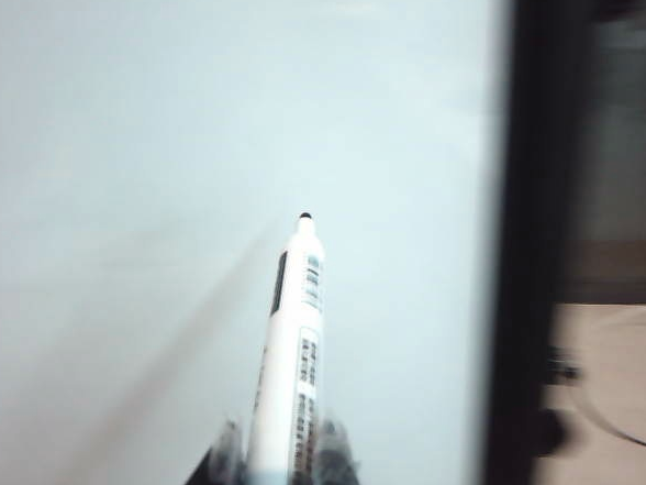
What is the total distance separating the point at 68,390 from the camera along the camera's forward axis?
1.024 ft

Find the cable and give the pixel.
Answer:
(627,437)

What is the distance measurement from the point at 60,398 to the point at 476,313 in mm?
257

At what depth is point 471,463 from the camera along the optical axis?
30.7 cm

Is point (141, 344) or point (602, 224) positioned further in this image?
point (602, 224)

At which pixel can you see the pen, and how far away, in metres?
[294, 351], 0.122 metres

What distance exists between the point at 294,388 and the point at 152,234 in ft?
0.600

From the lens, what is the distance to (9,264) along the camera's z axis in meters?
0.290

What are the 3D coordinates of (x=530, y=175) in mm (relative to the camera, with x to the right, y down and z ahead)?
(96, -31, 232)

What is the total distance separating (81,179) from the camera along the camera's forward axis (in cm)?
27.1

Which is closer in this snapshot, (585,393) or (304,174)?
(304,174)

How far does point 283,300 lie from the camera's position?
13.8cm

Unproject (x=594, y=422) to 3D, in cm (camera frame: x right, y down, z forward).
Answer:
(82.2, 54.4, 151.8)

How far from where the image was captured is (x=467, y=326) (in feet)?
0.893

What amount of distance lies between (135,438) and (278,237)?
170mm

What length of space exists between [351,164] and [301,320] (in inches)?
5.32

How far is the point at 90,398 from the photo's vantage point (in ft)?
1.027

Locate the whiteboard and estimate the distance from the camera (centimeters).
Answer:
(133,196), 26.8 centimeters

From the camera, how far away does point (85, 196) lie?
273mm

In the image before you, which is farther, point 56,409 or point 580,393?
point 580,393
